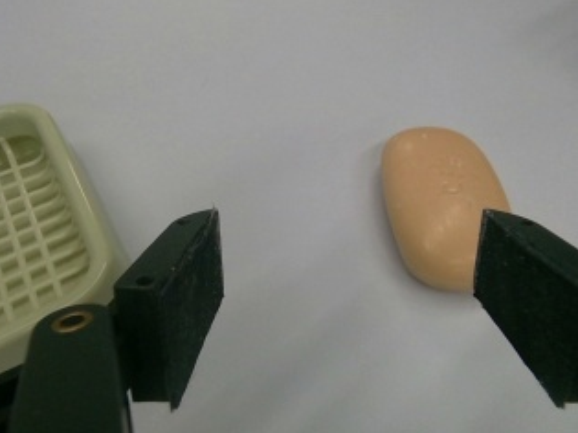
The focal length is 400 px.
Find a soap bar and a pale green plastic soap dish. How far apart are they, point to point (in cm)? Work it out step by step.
Soap bar: pixel (439, 180), depth ≈ 18.3 cm
Pale green plastic soap dish: pixel (21, 257), depth ≈ 16.0 cm
Difference in the image plane ≈ 18.0 cm
Depth difference = 18.3 - 16.0 = 2.3 cm
Distance = sqrt(difference in the image plane^2 + depth difference^2) = sqrt(18.0^2 + 2.3^2) = 18.1 cm
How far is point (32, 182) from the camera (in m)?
0.183
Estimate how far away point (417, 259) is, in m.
0.169
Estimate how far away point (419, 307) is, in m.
0.173
